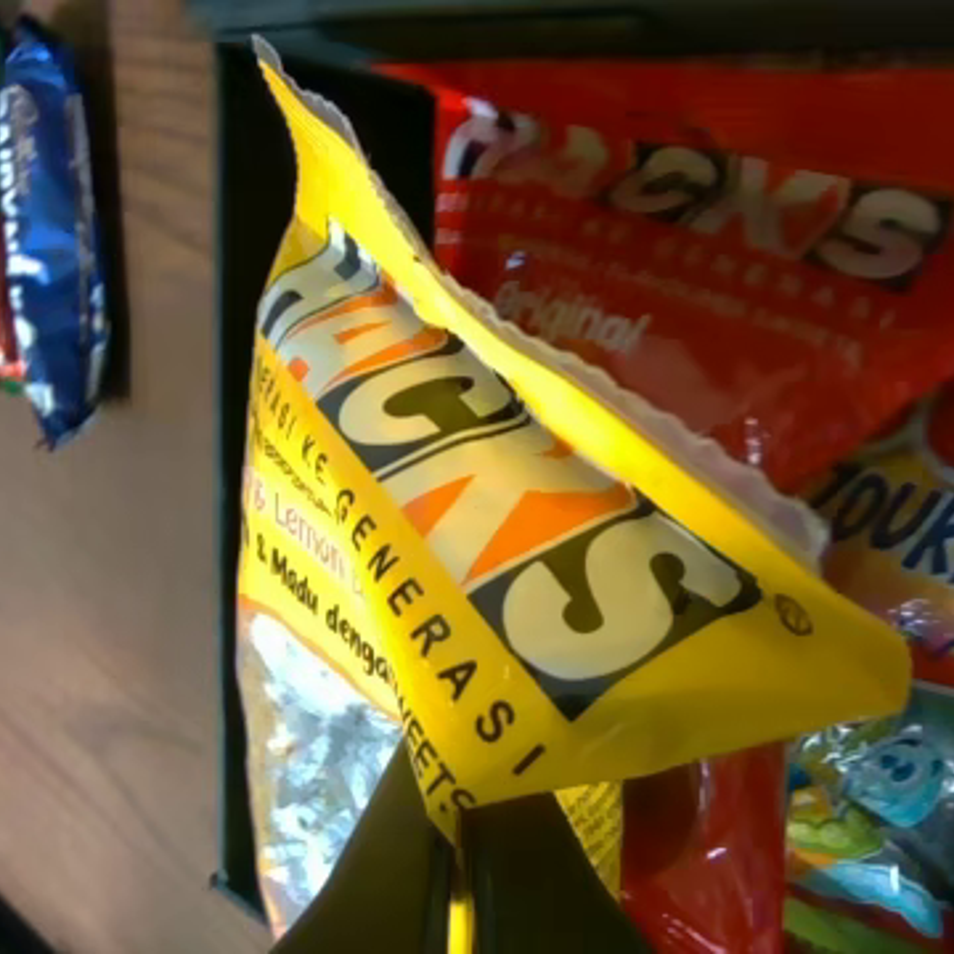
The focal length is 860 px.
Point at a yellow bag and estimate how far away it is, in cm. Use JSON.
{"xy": [523, 555], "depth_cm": 8.9}
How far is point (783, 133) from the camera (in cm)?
12.6
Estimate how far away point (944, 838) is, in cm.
15.0
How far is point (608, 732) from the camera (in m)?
0.078
